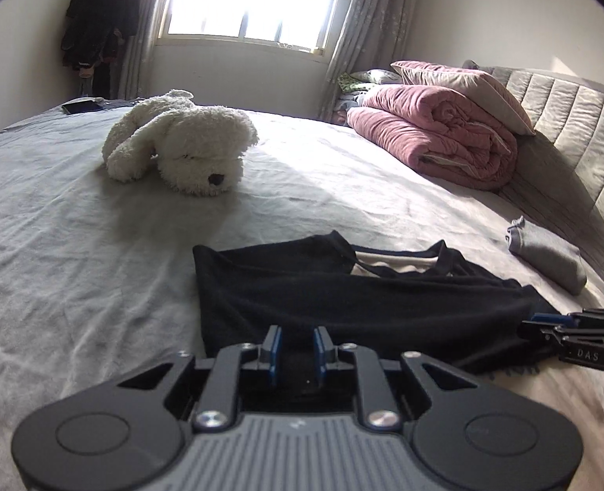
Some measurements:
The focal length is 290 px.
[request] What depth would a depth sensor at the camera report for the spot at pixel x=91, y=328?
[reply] 145 millimetres.
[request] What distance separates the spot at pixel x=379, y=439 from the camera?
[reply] 51 millimetres.
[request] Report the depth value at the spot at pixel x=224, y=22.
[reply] 1877 millimetres.
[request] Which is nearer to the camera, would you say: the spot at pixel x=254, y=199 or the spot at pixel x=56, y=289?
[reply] The spot at pixel x=56, y=289.
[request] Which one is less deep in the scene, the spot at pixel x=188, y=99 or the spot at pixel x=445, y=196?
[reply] The spot at pixel x=188, y=99.
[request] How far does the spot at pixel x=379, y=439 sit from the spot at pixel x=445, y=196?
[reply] 707 millimetres.
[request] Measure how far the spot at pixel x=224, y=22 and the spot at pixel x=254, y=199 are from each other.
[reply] 2446 millimetres.
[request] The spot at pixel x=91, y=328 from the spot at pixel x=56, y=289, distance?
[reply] 55 millimetres.
